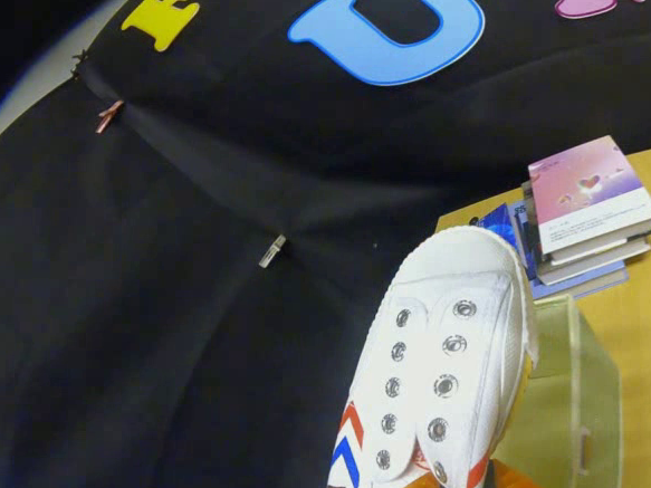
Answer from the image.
(1) the depth at the white shoe @ column 432, row 373? Round it.
Solution: Looks like 13 cm.
(2) Which one is deeper in the image, the spot at pixel column 405, row 211 or the spot at pixel column 632, row 355?
Solution: The spot at pixel column 405, row 211 is further.
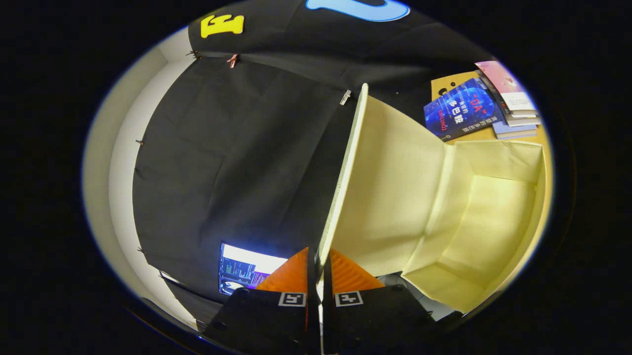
(3) the depth at the lit screen @ column 242, row 271? Round it.
Solution: Looks like 66 cm.
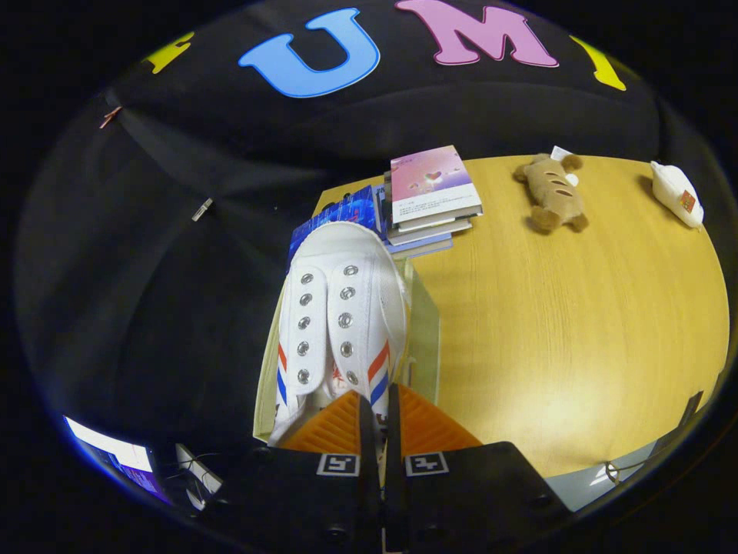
(4) the depth at the white canvas shoe @ column 341, row 308? Round it.
Solution: Looks like 14 cm.
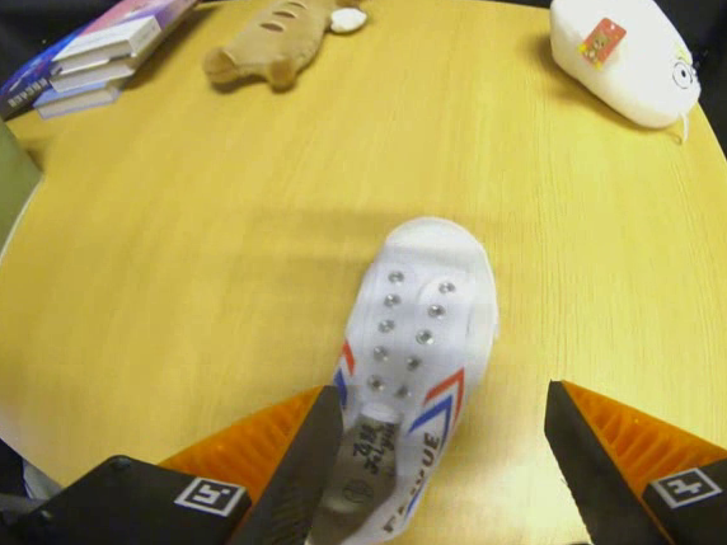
(5) the depth at the white shoe @ column 417, row 352? Round it.
Solution: Looks like 21 cm.
